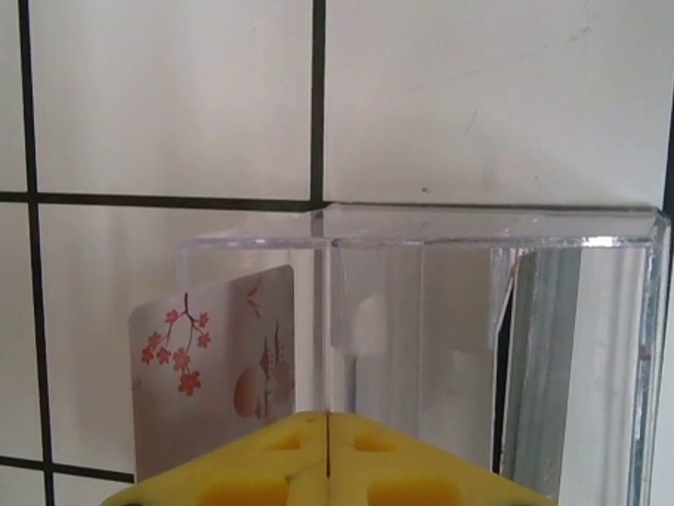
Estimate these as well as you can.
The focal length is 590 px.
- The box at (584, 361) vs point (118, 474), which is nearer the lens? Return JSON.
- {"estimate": "box at (584, 361)"}
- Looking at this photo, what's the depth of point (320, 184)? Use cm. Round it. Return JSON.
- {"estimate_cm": 18}
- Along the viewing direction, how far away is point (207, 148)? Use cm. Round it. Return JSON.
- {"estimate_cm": 18}
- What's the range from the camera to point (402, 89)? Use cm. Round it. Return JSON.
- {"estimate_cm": 17}
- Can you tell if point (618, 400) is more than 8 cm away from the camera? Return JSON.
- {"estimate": true}
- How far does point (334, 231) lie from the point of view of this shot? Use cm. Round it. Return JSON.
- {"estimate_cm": 18}
